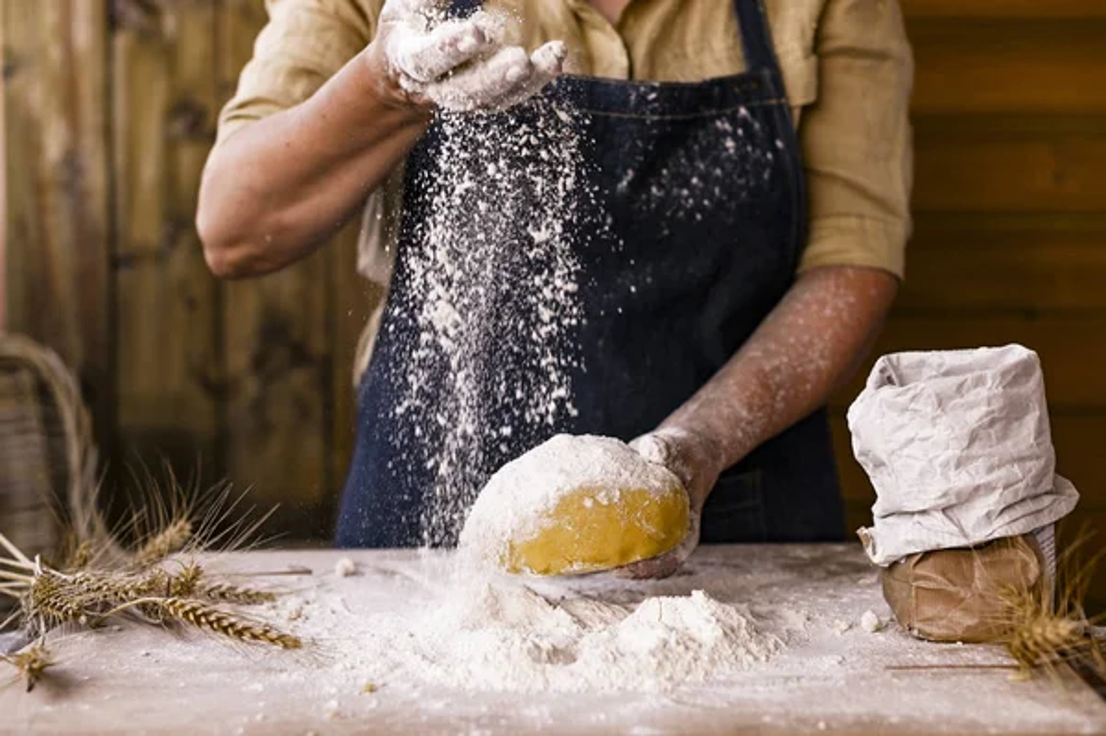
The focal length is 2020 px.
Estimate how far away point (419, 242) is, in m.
1.767
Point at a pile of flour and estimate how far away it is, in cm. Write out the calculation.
Pixel: (559, 641)
Edges: (360, 644), (780, 641)
Apparent span = √((780 − 360)² + (644 − 641)²) = 420 px
True span ≈ 28.6 cm
Depth = focal length × true span ÷ apparent span = 2020 × 28.6 ÷ 420 = 137.6 cm
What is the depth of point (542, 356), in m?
1.784
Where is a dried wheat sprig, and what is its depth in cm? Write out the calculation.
Pixel: (214, 620)
Edges: (109, 611), (301, 642)
Apparent span = √((301 − 109)² + (642 − 611)²) = 194 px
True span ≈ 13.3 cm
Depth = focal length × true span ÷ apparent span = 2020 × 13.3 ÷ 194 = 138.5 cm
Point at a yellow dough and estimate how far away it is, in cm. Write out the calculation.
Pixel: (576, 510)
Edges: (465, 524), (686, 497)
Apparent span = √((686 − 465)² + (524 − 497)²) = 223 px
True span ≈ 15.8 cm
Depth = focal length × true span ÷ apparent span = 2020 × 15.8 ÷ 223 = 143.1 cm
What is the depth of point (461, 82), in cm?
147.0
